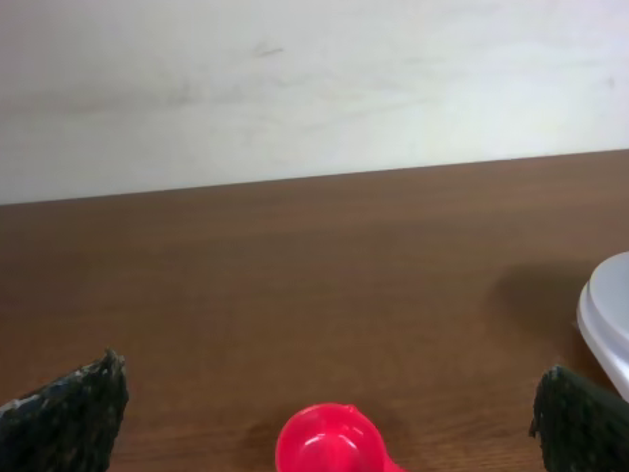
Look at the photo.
How far in the gripper's pointing direction does the red scoop lie beyond the fingertips in centimeters? A rough figure will do.
10 centimeters.
Up-down offset from the TCP line to the red scoop, per the wrist camera in centimeters? A rough figure will do.
14 centimeters down.
